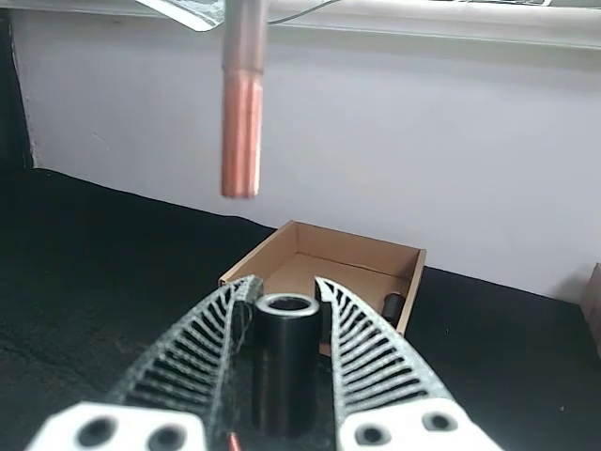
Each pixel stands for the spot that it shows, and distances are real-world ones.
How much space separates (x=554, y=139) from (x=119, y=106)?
0.548m

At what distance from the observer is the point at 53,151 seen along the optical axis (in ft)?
2.343

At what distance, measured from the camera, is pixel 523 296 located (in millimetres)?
474

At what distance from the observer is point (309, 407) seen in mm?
120

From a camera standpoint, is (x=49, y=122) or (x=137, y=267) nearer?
(x=137, y=267)

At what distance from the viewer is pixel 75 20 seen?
23.23 inches

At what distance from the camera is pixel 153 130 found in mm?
604

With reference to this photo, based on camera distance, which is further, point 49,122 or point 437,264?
point 49,122

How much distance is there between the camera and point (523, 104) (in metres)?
0.400

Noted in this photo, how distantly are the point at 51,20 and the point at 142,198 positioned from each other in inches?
11.16

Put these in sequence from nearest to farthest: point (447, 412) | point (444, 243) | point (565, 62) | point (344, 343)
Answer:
point (447, 412), point (344, 343), point (565, 62), point (444, 243)

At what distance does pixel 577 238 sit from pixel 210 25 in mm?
412

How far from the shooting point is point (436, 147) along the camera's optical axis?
0.449 m

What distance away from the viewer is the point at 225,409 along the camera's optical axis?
0.088 m

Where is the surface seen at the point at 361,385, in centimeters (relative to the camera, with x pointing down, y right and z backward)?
(3.5, 1.3, -8.9)

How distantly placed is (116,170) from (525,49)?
1.861 feet

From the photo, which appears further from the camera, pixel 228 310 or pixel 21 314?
pixel 21 314

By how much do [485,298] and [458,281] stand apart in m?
0.040

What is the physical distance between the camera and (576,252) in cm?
42.0

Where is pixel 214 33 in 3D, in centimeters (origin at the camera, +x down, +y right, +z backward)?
(-22.2, -9.9, -50.8)

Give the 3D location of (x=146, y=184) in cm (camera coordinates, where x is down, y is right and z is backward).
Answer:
(-5.4, -23.1, -64.9)

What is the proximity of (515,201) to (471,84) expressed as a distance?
125 millimetres

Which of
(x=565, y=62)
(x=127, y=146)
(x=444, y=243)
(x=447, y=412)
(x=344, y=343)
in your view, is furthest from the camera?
(x=127, y=146)
